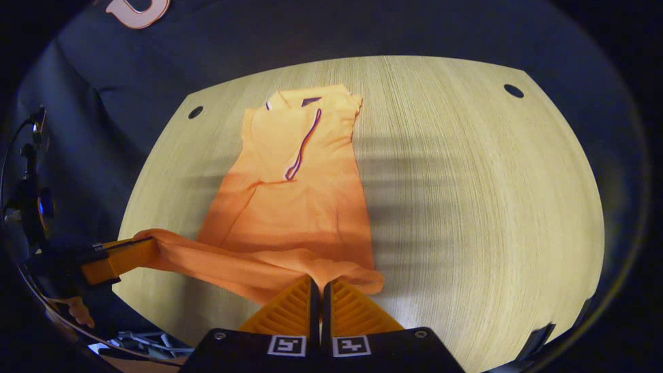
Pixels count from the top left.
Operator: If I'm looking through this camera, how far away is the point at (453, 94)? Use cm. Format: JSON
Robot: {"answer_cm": 36.0}
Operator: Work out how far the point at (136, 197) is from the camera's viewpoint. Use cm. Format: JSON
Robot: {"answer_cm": 40.5}
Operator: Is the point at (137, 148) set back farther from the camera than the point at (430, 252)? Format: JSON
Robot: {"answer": true}
